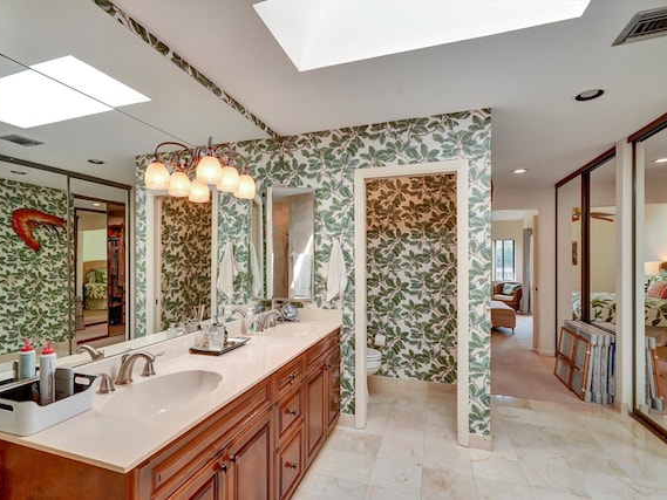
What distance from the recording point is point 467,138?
2.57 metres

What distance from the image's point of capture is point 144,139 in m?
1.84

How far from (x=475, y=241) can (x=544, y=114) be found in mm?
1115

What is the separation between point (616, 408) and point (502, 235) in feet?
24.2

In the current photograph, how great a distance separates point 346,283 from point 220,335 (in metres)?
1.14

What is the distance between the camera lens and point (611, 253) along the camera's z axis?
4.98 metres

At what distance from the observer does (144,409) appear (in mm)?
1433

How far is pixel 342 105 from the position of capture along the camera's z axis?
2.40 meters

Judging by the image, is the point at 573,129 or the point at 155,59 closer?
the point at 155,59

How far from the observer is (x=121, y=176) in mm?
1709

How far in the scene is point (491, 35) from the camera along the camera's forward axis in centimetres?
166

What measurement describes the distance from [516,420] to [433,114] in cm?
264

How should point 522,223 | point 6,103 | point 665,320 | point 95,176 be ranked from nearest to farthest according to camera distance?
point 6,103 < point 95,176 < point 665,320 < point 522,223

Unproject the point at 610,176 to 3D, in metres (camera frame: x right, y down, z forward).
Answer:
(3.47, -0.93, 4.42)

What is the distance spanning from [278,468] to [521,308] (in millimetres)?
8798

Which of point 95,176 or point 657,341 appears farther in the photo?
point 657,341

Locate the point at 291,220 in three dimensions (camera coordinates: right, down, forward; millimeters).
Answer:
(-370, -254, 2927)

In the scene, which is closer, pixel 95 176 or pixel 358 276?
pixel 95 176

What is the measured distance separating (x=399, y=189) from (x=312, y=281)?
158cm

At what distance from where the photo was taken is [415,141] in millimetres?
2669

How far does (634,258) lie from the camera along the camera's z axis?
315 centimetres

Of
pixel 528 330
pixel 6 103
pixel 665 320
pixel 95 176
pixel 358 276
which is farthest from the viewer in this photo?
pixel 528 330

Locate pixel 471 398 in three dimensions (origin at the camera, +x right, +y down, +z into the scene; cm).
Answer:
(102, 111, 257)
